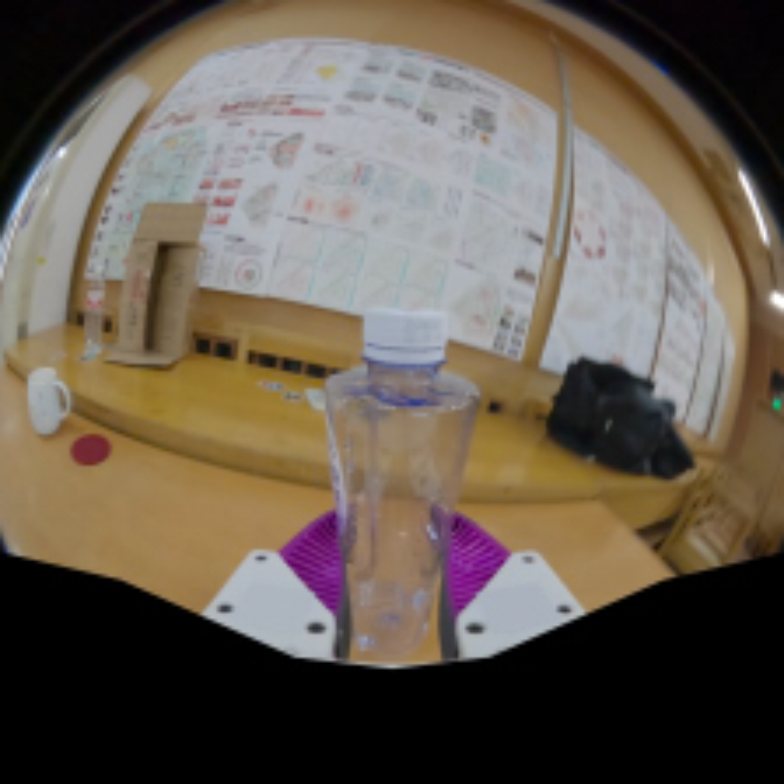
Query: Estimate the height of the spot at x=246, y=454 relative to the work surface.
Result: 0.033 metres
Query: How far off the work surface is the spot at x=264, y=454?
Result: 0.039 metres
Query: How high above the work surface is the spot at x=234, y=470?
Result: 0.000 metres
